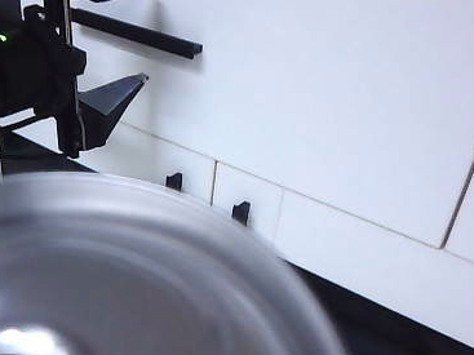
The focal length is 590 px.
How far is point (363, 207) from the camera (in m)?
0.46
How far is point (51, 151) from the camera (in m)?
0.69
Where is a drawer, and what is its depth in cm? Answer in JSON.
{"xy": [235, 187], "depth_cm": 53.8}
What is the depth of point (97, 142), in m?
0.49
